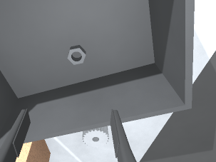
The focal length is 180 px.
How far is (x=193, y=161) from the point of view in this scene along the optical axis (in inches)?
14.19

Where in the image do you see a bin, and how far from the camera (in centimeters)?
(39, 32), 20.0 centimeters

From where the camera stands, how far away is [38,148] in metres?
0.263

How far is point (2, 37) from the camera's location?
197 mm

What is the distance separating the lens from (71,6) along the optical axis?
19.1cm

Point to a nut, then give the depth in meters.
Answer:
(76,59), 0.217 meters

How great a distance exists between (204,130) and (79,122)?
0.772 feet

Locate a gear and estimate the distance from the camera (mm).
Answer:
(95, 140), 277 mm

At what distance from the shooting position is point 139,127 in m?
0.298

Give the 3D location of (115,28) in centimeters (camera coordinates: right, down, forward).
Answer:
(0.8, -5.8, 20.8)

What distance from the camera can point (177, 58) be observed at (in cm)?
15.7

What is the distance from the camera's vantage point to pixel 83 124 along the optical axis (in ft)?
0.560

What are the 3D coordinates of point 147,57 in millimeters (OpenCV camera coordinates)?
(47, -28, 231)

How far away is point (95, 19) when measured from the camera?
200 millimetres
